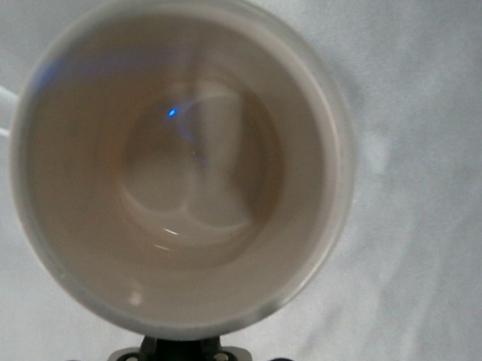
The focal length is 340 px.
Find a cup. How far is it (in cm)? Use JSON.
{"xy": [183, 143], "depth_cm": 17.0}
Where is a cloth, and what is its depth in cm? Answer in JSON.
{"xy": [384, 325], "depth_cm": 22.5}
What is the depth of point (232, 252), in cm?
18.1
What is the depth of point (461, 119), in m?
0.195
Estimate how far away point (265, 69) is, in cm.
15.7
